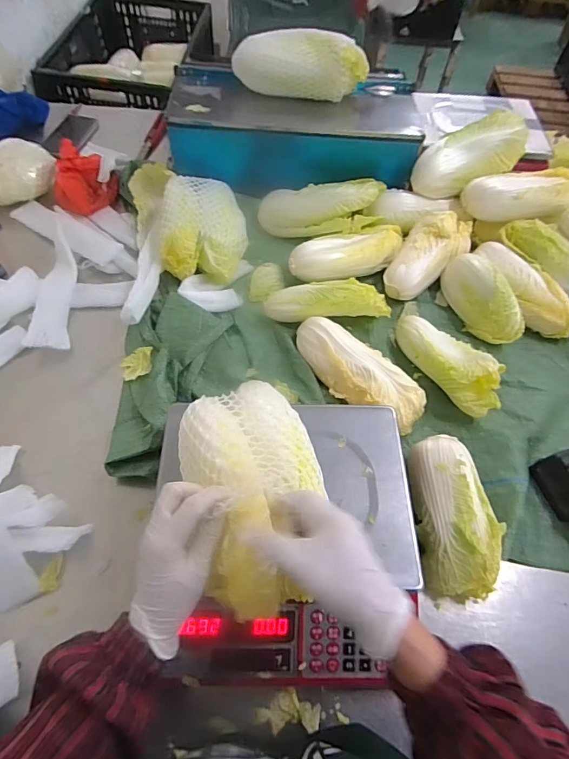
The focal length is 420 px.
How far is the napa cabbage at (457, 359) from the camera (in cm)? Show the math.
Edge pixels: (400, 317), (500, 404)
Real size ≈ 21.0 cm
Size in pixels = sqrt((500 - 400)^2 + (404 - 317)^2) = 133 px
Distance from the camera = focal length * real size / size in pixels = 420 * 21.0 / 133 = 66.3 cm
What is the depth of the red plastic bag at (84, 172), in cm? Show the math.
Edge pixels: (70, 140), (70, 213)
Real size ≈ 14.5 cm
Size in pixels = 213 - 140 = 73 px
Distance from the camera = focal length * real size / size in pixels = 420 * 14.5 / 73 = 83.4 cm
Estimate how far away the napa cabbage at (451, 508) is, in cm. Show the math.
Edge pixels: (446, 435), (471, 601)
Real size ≈ 22.1 cm
Size in pixels = sqrt((471 - 446)^2 + (601 - 435)^2) = 168 px
Distance from the camera = focal length * real size / size in pixels = 420 * 22.1 / 168 = 55.2 cm
